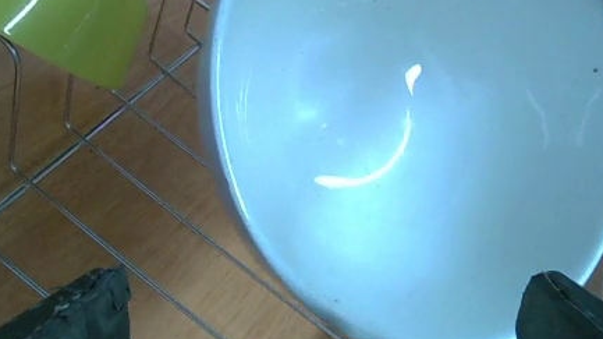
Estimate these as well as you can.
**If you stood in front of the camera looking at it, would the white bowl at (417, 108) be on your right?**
No

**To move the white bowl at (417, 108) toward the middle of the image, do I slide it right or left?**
Left

